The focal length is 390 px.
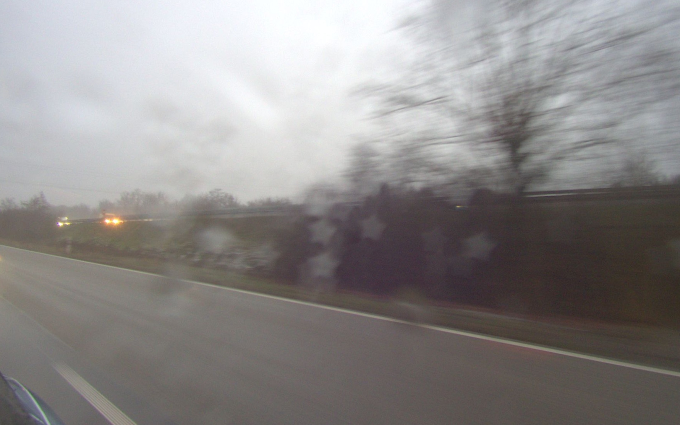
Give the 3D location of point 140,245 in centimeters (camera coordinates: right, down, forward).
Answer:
(-2009, 324, 3913)

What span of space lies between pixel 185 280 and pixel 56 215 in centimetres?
7092

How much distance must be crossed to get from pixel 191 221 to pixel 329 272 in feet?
90.5

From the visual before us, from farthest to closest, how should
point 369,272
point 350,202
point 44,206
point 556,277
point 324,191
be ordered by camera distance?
point 44,206
point 324,191
point 350,202
point 369,272
point 556,277

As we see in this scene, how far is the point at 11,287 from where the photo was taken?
33.0ft

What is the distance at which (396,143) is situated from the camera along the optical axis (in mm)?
15738

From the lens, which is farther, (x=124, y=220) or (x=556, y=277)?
(x=124, y=220)

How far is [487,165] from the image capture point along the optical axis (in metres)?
12.6

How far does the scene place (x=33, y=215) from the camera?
6448 centimetres

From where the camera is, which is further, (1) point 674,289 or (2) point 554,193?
(2) point 554,193

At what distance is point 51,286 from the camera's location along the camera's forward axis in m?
10.1

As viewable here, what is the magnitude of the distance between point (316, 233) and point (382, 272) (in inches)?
130

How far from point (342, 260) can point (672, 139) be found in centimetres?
897

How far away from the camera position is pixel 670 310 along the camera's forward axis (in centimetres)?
818

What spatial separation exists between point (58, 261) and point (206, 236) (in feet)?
47.2

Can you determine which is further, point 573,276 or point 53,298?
point 573,276

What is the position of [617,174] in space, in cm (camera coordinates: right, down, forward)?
(605, -80, 829)

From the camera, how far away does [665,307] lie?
7386 millimetres

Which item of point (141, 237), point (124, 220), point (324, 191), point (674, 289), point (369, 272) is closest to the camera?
point (674, 289)

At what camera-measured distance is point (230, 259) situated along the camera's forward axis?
26.7 metres

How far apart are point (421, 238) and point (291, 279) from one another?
5462 mm

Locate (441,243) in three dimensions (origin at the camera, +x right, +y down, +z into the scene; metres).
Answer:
(2.89, 0.87, 10.92)

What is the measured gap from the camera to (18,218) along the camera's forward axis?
6459cm
